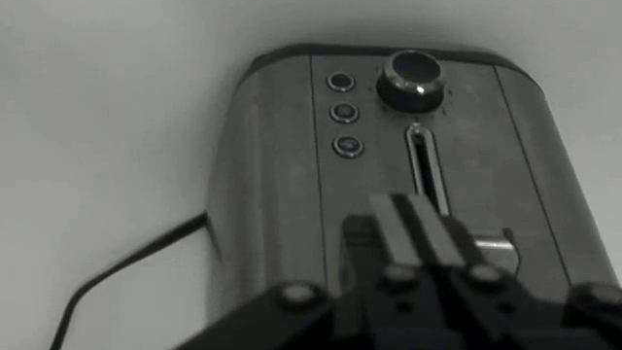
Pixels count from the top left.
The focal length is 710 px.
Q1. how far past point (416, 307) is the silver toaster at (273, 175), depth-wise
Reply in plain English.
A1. 14.8 cm farther.

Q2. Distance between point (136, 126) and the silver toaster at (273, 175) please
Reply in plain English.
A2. approx 12.7 cm

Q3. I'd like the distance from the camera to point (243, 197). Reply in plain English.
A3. It's about 27.7 cm away.

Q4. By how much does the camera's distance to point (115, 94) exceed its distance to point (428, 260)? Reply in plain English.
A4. 21.3 cm.

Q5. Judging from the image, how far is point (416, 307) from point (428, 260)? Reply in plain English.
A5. ~2.1 cm

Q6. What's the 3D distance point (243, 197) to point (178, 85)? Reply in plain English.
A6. It's about 10.0 cm.

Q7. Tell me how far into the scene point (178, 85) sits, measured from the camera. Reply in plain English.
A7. Roughly 35.2 cm.

